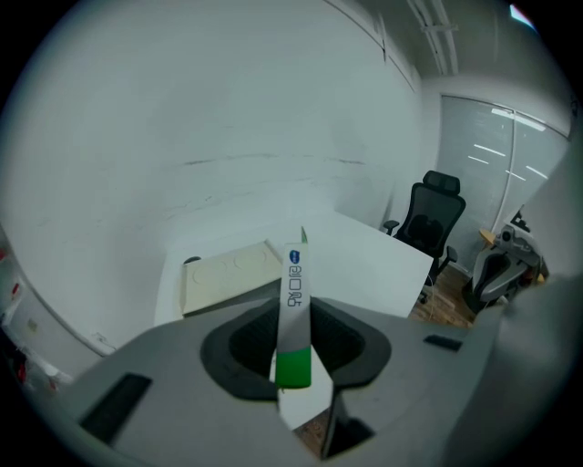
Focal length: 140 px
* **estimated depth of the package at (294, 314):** 3.5 in.
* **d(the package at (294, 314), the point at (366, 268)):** 15.1 in.
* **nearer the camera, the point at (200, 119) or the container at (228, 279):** The container at (228, 279).
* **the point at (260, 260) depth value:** 12.4 in.
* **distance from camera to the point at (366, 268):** 15.5 in.
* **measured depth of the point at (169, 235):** 15.9 in.
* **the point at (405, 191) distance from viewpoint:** 58.3 in.
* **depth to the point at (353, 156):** 29.0 in.
